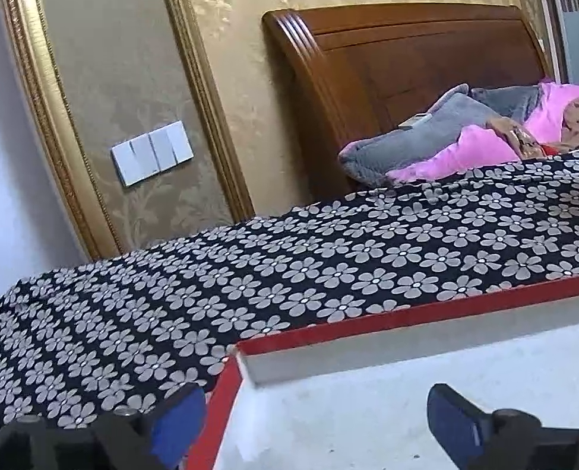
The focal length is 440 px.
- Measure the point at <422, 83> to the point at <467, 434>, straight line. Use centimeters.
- 143.2 centimeters
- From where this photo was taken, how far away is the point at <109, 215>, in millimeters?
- 863 millimeters
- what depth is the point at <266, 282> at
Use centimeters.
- 41.3 centimeters
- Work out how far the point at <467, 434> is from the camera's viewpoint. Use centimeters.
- 9.9 centimeters
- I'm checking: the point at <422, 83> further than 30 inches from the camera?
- yes
